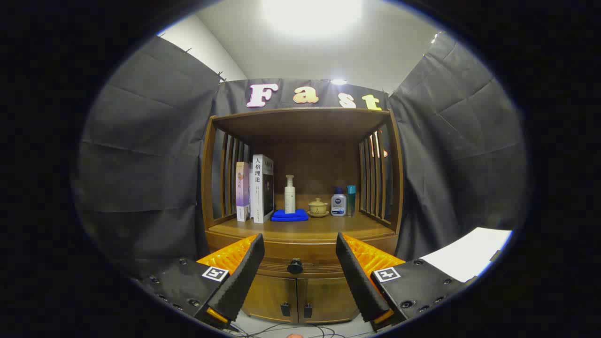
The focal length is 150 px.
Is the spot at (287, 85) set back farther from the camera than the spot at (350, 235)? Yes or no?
Yes.

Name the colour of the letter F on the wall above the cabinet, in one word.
Pink

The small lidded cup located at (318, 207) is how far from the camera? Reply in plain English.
Relative to the camera, the small lidded cup located at (318, 207) sits at a depth of 56.9 centimeters.

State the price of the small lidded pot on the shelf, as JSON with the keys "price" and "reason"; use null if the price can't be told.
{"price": null, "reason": "The photo doesn't show what the pot costs."}

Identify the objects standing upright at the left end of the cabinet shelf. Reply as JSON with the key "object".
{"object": "books"}

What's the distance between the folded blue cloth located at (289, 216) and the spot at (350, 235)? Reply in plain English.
Between the folded blue cloth located at (289, 216) and the spot at (350, 235), the distance is 24.0 centimeters.

